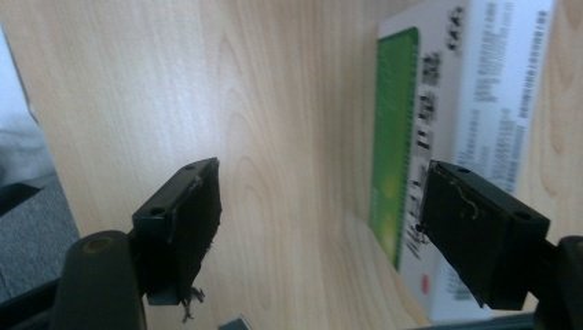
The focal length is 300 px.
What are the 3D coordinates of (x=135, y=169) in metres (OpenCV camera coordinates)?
(-0.105, 0.004, 0.202)

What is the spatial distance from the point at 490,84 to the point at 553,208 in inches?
7.47

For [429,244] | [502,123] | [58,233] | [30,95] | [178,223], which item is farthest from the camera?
[58,233]

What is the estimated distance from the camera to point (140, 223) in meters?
0.066

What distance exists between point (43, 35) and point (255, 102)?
0.130 m

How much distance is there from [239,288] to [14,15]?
227mm

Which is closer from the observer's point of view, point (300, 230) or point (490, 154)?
point (490, 154)

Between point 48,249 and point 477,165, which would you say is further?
point 48,249

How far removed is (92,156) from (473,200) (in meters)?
0.217

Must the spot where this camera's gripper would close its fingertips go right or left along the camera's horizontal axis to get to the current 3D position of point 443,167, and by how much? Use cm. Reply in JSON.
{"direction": "right", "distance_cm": 3.7}

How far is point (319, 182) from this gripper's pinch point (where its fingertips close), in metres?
0.100

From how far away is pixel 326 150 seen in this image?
8.09 inches

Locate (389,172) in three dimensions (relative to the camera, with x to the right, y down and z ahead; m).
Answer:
(0.059, 0.005, 0.179)

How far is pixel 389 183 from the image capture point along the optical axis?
18.0 centimetres

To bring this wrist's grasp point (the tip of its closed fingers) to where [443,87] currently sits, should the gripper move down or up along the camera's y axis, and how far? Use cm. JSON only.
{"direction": "up", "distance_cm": 3.7}

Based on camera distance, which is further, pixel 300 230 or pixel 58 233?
pixel 58 233

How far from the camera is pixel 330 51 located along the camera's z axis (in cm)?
18.7

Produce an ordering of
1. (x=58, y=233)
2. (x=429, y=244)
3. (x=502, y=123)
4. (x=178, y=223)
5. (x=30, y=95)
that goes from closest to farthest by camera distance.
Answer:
(x=178, y=223), (x=502, y=123), (x=429, y=244), (x=30, y=95), (x=58, y=233)

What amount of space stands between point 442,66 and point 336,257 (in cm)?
16.0

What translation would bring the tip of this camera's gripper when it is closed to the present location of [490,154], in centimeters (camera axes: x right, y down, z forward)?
(6.7, -1.0, 0.1)

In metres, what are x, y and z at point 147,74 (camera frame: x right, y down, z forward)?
(-0.089, -0.056, 0.185)

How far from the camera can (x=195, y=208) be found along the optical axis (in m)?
0.082

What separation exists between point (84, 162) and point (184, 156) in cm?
6.7

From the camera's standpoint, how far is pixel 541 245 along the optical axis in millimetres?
64

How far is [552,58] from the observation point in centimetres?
19.5

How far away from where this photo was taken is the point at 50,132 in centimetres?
19.2

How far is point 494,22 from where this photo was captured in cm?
10.1
